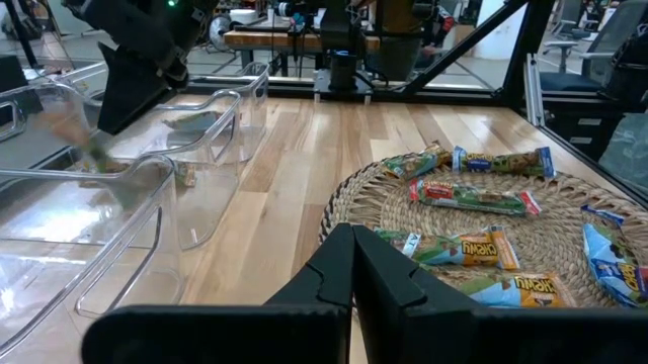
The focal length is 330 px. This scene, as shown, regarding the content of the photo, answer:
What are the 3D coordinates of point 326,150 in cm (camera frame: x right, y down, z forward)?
(0.0, -5.3, 49.8)

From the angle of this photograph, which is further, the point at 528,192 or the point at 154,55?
the point at 528,192

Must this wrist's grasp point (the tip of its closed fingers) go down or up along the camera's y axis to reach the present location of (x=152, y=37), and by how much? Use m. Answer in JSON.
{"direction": "up", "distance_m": 0.132}

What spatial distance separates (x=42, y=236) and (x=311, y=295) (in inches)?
14.64

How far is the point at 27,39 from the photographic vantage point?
3.70 meters

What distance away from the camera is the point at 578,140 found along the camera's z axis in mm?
767

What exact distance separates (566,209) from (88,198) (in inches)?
21.26

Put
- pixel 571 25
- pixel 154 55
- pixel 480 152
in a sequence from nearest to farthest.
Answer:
1. pixel 154 55
2. pixel 480 152
3. pixel 571 25

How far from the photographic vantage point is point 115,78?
0.941ft

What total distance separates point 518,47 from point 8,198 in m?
0.87

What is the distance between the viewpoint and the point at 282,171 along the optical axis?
0.44m

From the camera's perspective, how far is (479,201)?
1.159 feet

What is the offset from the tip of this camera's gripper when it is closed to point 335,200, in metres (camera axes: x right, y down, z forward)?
(0.000, -0.002, 0.253)

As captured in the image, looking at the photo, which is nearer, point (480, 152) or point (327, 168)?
point (327, 168)

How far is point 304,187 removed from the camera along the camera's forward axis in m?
0.40

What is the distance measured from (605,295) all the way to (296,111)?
532mm

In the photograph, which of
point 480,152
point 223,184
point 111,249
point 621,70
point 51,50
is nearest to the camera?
point 111,249

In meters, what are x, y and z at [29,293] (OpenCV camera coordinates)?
(-0.234, 0.086, 0.255)

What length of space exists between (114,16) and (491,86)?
77.5cm

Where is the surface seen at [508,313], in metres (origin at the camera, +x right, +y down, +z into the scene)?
(0.020, 0.014, 0.035)

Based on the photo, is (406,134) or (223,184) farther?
(406,134)

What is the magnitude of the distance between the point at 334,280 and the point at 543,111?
0.72 meters

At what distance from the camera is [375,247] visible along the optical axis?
0.09m

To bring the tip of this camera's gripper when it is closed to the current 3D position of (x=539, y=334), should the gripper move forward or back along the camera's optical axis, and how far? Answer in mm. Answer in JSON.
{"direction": "back", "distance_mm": 74}

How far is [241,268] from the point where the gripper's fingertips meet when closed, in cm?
20.2

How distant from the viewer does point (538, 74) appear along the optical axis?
0.66m

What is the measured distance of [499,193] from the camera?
36.1cm
